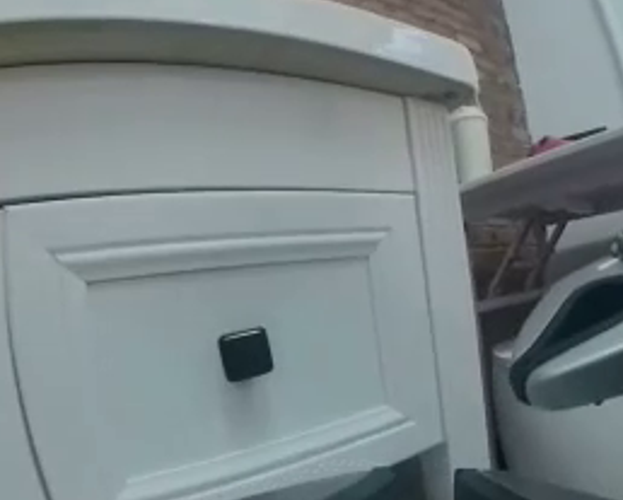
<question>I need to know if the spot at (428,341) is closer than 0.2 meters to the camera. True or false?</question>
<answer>False</answer>
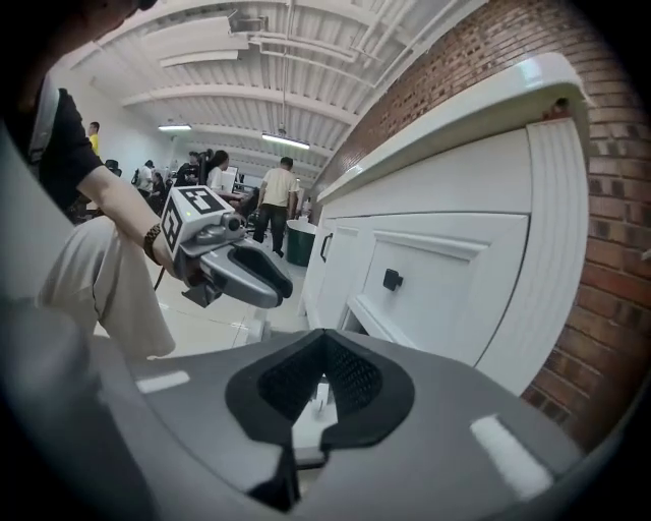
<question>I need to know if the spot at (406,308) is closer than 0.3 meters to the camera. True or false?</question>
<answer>True</answer>
